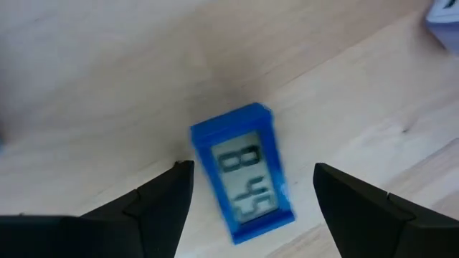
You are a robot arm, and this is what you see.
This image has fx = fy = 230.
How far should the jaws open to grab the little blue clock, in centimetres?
The real width of the little blue clock is roughly 3.4 cm.

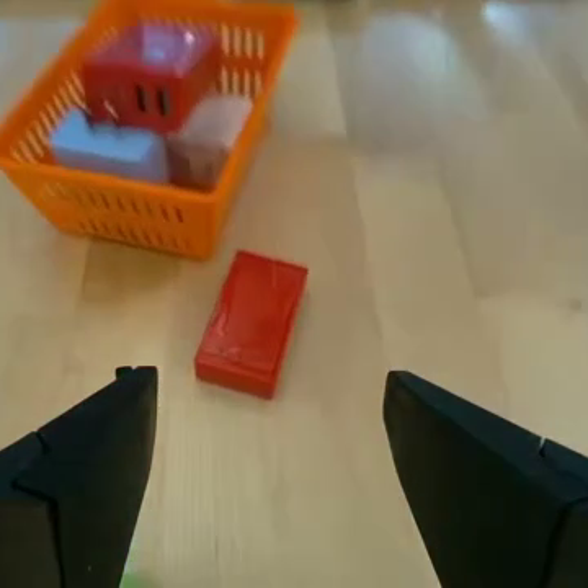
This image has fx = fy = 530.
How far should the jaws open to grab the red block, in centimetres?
The real width of the red block is roughly 3.4 cm.

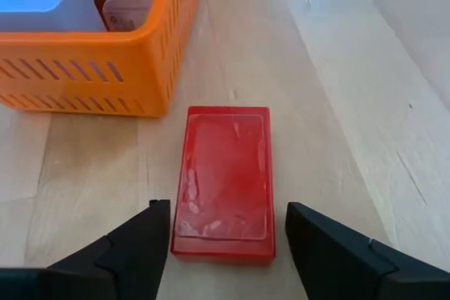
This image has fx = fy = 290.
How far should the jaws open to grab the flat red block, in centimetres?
The real width of the flat red block is roughly 3.4 cm.

